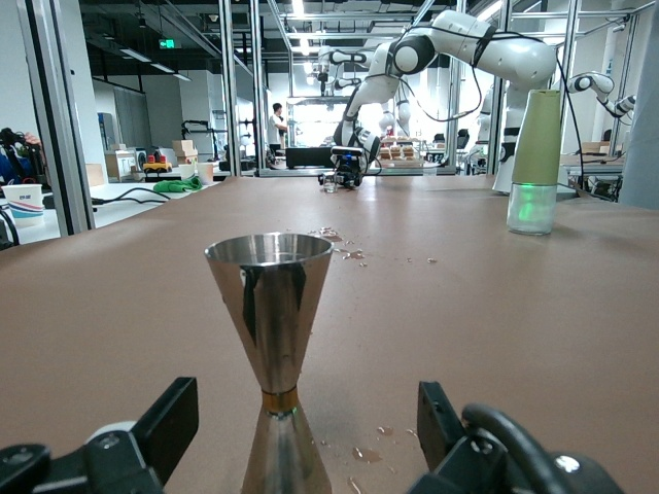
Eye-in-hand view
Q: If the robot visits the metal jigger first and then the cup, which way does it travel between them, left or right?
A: left
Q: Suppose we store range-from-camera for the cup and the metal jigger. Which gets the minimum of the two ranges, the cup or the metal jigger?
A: the metal jigger
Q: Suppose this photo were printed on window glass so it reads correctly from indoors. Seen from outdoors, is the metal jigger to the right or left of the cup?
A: left
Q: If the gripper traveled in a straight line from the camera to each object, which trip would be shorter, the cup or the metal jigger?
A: the metal jigger
